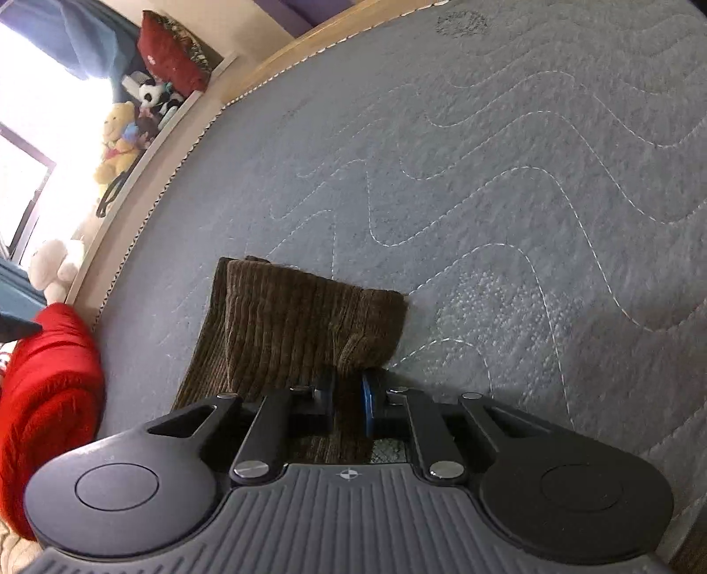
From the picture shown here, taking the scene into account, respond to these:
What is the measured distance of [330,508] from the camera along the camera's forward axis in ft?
0.16

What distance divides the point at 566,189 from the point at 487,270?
52mm

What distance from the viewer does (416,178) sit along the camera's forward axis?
0.18 meters

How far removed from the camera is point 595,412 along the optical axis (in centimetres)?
7.7

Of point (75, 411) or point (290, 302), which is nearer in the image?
point (290, 302)

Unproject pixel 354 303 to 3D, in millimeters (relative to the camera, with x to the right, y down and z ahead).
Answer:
(3, 2, 140)

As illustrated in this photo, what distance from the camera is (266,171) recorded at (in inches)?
13.61

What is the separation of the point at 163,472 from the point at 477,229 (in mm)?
142

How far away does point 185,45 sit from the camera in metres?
0.87

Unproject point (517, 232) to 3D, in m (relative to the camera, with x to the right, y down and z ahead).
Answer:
(0.071, -0.028, 0.121)

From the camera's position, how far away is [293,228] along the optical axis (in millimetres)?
241

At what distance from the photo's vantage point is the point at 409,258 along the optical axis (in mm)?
155

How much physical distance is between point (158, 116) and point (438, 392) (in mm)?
1493

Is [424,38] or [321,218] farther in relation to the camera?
[424,38]

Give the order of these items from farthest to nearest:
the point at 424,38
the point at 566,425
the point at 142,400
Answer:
the point at 142,400 > the point at 424,38 > the point at 566,425

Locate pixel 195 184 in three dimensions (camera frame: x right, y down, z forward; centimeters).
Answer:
(-32.2, -24.6, 62.0)

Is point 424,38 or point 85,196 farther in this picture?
point 85,196

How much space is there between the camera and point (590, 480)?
44mm

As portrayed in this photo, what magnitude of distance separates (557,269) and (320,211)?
0.540 ft

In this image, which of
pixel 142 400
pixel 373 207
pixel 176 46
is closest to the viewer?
pixel 373 207

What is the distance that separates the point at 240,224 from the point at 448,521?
327 millimetres

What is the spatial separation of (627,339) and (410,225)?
11.6 cm

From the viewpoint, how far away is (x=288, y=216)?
10.05 inches
